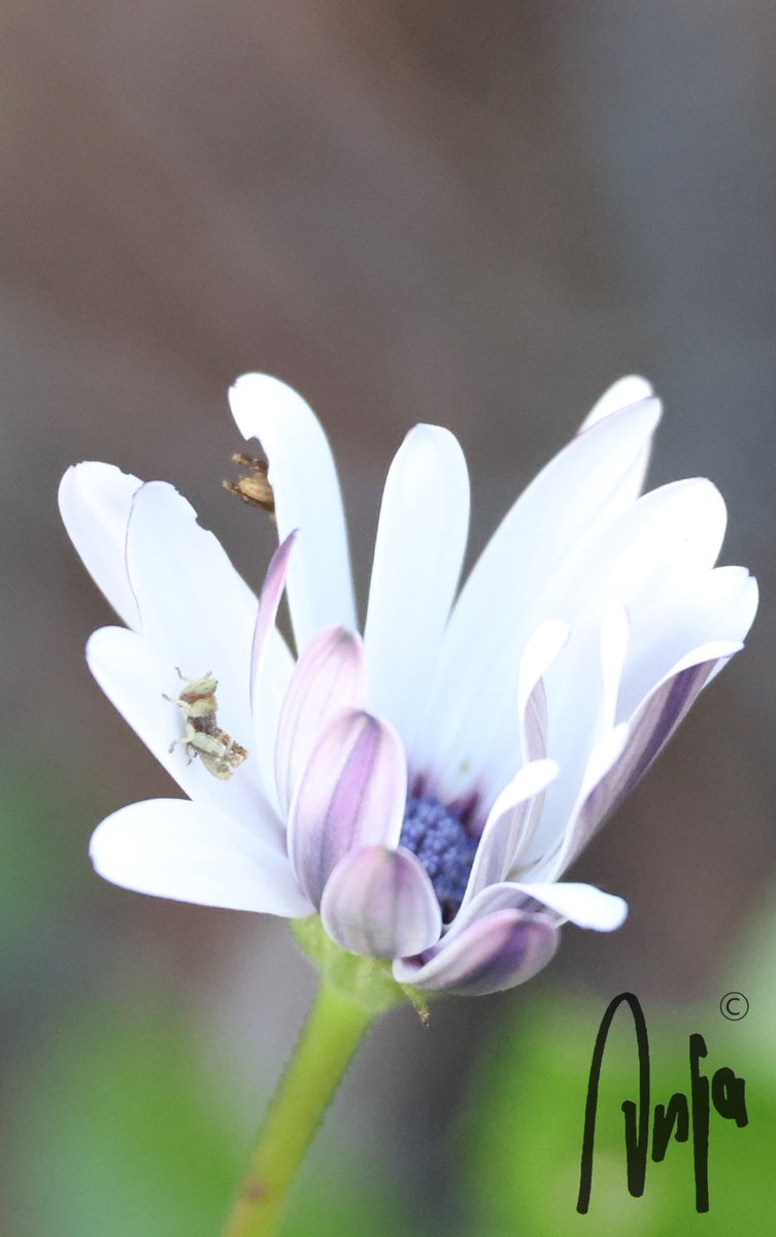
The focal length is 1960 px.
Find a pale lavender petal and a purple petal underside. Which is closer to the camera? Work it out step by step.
Pale lavender petal: pixel (415, 571), depth ≈ 14.8 cm
Purple petal underside: pixel (347, 796), depth ≈ 12.7 cm
Comparison: 12.7 < 14.8
Answer: purple petal underside
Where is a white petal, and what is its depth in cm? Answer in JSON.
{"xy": [523, 590], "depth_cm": 14.8}
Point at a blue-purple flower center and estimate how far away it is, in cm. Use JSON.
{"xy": [439, 848], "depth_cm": 15.1}
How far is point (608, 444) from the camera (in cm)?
14.4
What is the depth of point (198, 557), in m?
0.140
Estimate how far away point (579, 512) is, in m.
0.146
